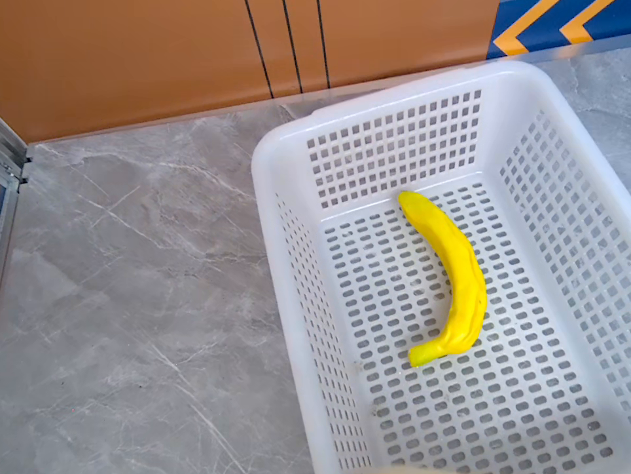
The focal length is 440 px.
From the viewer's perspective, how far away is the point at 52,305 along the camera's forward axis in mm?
458

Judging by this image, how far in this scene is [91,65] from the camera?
507 millimetres

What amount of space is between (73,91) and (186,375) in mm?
341

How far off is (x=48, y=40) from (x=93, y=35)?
1.79 inches

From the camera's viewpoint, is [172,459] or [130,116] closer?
[172,459]

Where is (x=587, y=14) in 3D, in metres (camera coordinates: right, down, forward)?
(0.328, -0.249, 0.518)

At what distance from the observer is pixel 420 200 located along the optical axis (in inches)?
16.16

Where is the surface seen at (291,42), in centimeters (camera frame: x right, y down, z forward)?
(-2.5, -20.4, 51.0)

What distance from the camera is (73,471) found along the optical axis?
15.05 inches

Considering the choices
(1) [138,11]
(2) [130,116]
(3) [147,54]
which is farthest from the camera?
(2) [130,116]

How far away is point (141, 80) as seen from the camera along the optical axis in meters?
0.531

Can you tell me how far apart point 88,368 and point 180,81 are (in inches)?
12.27

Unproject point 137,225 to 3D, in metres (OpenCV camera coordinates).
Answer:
(-0.188, -0.010, 0.487)

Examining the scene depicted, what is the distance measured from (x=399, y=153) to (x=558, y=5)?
0.923 ft

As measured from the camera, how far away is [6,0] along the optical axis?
0.441m

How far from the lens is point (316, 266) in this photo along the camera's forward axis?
0.411 metres

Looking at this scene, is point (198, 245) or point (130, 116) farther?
point (130, 116)

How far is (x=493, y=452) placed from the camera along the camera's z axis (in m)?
0.333

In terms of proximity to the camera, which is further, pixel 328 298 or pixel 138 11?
pixel 138 11

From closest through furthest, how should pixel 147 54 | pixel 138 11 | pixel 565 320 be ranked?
pixel 565 320
pixel 138 11
pixel 147 54

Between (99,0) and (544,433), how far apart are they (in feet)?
1.779

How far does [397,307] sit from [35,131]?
492 mm

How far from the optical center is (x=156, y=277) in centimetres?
45.5
